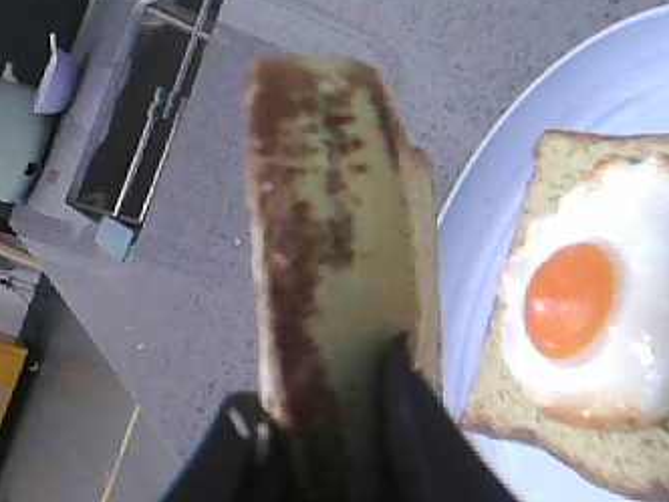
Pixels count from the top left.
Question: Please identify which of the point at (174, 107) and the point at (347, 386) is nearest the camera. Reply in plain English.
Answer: Looks like the point at (347, 386).

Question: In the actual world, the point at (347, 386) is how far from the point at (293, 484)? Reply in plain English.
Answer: Best guess: 12 millimetres.

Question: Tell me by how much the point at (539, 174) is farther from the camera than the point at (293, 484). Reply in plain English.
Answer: The point at (539, 174) is farther by 259 millimetres.

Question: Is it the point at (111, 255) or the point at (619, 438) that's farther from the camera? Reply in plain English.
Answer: The point at (111, 255).

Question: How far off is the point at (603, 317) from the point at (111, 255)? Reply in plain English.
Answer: My estimate is 844 millimetres.

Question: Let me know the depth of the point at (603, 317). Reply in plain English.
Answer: Maybe 298 millimetres.

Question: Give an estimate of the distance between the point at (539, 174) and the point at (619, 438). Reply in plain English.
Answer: Just about 110 millimetres.

